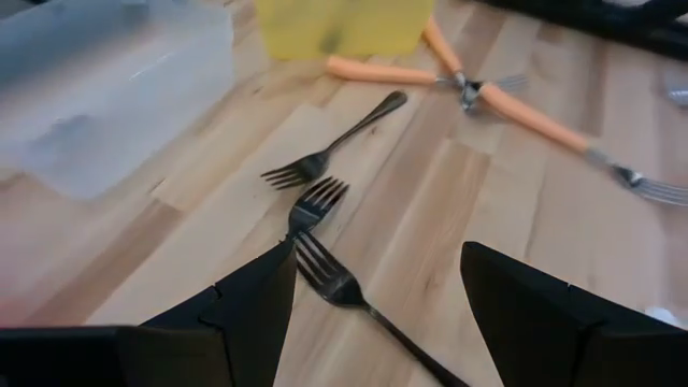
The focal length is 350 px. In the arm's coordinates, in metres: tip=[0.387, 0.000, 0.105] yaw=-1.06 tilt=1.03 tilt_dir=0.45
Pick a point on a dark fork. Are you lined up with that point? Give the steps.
Dark fork: pixel (330, 280)
Spot straight below the gripper: (346, 354)
Gap right in the picture ≈ -0.011 m
Gap up in the picture ≈ 0.043 m
Picture right, in the arm's axes = (cos(yaw), sin(yaw)) = (cos(-1.06), sin(-1.06)) = (0.489, -0.872)
Picture up, in the arm's axes = (-sin(yaw), cos(yaw)) = (0.872, 0.489)
Move = gap right × picture right + gap up × picture up = -0.011 × (0.489, -0.872) + 0.043 × (0.872, 0.489) = (0.032, 0.031) m
Target = tip + move = (0.387, 0.000) + (0.032, 0.031) = (0.419, 0.031) m
Distance to move = √(0.032² + 0.031²) = 0.045 m
Lined up (within 0.02 m)? 0.045 ≥ 0.02, so no
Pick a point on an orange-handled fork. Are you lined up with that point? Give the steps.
Orange-handled fork: pixel (352, 70)
Spot straight below the gripper: (346, 354)
Gap right in the picture ≈ 0.003 m
Gap up in the picture ≈ 0.261 m
Picture right, in the arm's axes = (cos(yaw), sin(yaw)) = (cos(-1.06), sin(-1.06)) = (0.489, -0.872)
Picture up, in the arm's axes = (-sin(yaw), cos(yaw)) = (0.872, 0.489)
Move = gap right × picture right + gap up × picture up = 0.003 × (0.489, -0.872) + 0.261 × (0.872, 0.489) = (0.229, 0.125) m
Target = tip + move = (0.387, 0.000) + (0.229, 0.125) = (0.616, 0.125) m
Distance to move = √(0.229² + 0.125²) = 0.261 m
Lined up (within 0.02 m)? 0.261 ≥ 0.02, so no
